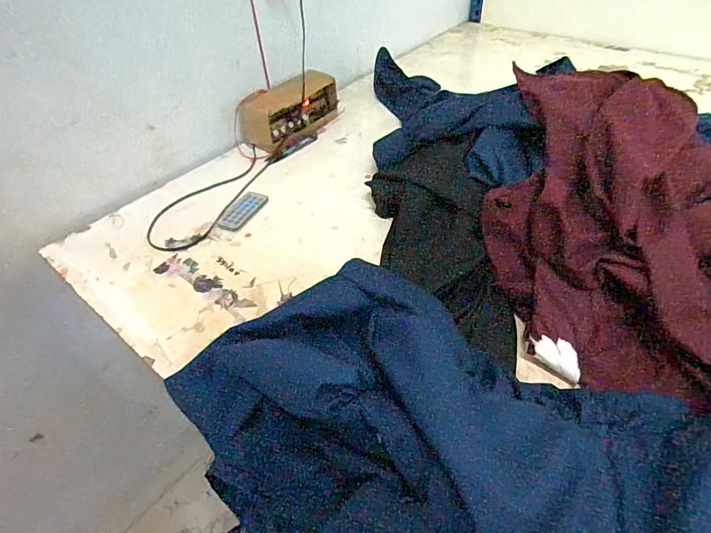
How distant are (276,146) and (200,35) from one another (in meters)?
0.199

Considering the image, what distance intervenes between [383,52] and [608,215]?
0.604 m

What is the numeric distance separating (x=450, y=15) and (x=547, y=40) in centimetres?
25.6

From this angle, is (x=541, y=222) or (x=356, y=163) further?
(x=356, y=163)

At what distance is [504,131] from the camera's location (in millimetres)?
545

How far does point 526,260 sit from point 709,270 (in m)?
0.165

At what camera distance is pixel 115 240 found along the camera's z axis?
0.598m

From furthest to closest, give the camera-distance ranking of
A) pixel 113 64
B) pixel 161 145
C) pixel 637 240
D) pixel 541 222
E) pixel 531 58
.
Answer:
pixel 531 58 > pixel 161 145 > pixel 113 64 > pixel 541 222 > pixel 637 240

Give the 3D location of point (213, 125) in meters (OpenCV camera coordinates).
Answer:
(-0.247, -0.244, 0.724)

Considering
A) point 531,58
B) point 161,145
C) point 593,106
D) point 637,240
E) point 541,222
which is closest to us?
point 637,240

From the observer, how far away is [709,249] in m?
0.408

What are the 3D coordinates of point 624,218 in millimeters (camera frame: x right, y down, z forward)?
(275, -49, 425)

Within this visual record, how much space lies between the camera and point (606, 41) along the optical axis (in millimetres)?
1043

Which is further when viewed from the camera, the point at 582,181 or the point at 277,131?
the point at 277,131

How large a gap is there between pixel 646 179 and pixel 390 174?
295mm

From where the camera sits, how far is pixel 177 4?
2.013 feet

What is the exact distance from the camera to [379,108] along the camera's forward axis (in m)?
0.837

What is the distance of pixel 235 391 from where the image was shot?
394mm

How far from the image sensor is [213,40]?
2.198ft

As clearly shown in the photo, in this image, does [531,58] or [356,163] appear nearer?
[356,163]

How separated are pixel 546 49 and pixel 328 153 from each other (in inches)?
26.04

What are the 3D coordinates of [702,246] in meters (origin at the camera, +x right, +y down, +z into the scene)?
(0.339, -0.019, 0.408)

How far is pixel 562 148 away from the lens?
0.496 metres
